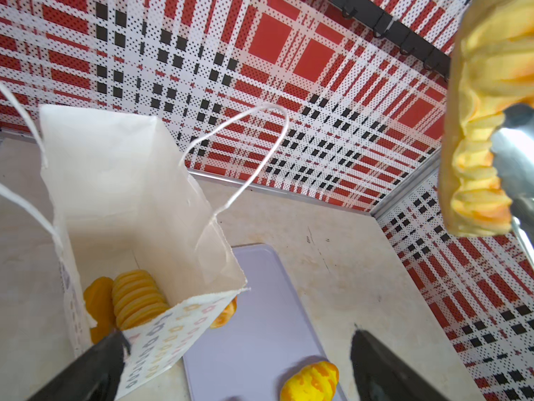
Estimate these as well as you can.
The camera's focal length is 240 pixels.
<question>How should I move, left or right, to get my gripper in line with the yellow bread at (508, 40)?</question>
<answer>right</answer>
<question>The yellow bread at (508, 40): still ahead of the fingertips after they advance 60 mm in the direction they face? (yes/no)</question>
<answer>Yes.</answer>
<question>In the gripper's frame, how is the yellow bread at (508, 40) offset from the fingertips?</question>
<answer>Right 140 mm, up 105 mm and forward 81 mm.</answer>
